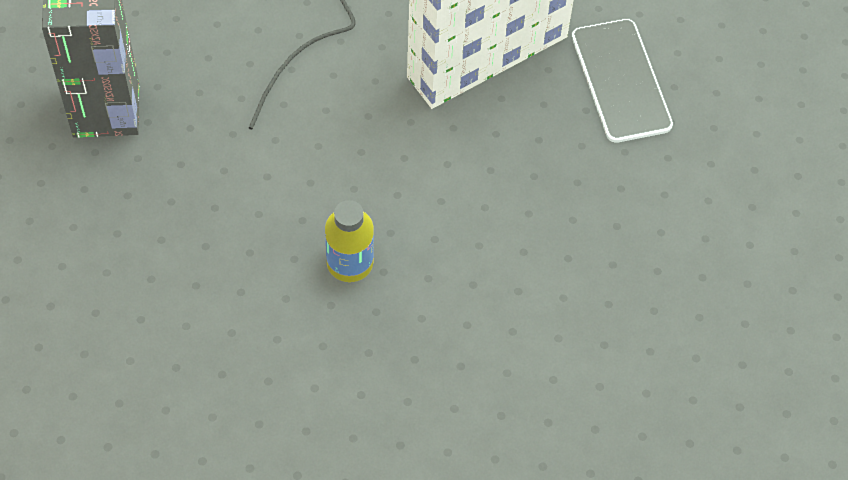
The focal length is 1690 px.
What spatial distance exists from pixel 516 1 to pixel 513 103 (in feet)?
0.445

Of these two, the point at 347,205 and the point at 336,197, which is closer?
the point at 347,205

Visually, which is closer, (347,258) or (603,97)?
(347,258)

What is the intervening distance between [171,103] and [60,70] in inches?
6.73

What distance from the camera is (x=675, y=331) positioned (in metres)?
1.792

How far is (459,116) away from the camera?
1918mm

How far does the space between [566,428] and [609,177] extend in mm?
308

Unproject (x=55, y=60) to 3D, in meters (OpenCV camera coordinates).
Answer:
(-0.384, -0.187, 1.761)

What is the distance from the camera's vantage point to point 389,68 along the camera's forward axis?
194.8cm

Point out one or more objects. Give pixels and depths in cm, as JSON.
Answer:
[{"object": "bottle", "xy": [349, 242], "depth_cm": 174.3}, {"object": "phone", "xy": [621, 81], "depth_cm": 193.8}]

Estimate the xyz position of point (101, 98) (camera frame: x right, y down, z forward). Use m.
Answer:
(-0.348, -0.153, 1.827)

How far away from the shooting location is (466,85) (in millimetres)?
1925

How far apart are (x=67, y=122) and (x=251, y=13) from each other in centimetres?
25.2

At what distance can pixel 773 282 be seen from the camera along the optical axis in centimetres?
182.4

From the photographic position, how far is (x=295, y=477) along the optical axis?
1.701 metres

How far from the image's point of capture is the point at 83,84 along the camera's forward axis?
1.802 m

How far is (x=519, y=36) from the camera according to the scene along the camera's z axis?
190.7 centimetres
